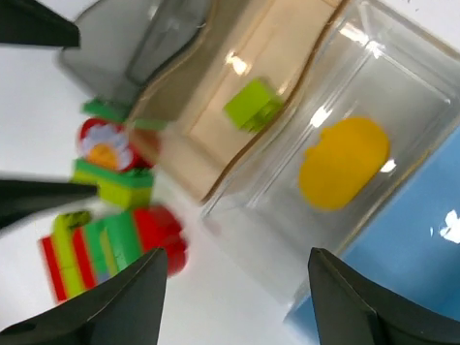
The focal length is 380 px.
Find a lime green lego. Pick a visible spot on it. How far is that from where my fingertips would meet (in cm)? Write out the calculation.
Where the fingertips would meet: pixel (237, 256), depth ≈ 14.9 cm
Lime green lego: pixel (255, 104), depth ≈ 25.5 cm
Ahead = object depth - fingertip depth = 25.5 - 14.9 = 10.6 cm
Right of the fingertips ≈ 1.0 cm
Down from the fingertips ≈ -8.6 cm
Straight-line distance = sqrt(ahead^2 + right^2 + down^2) = sqrt(10.6^2 + 1.0^2 + (-8.6)^2) = 13.7 cm
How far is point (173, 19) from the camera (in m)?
0.309
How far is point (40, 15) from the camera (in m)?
0.167
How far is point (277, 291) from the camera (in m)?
0.299
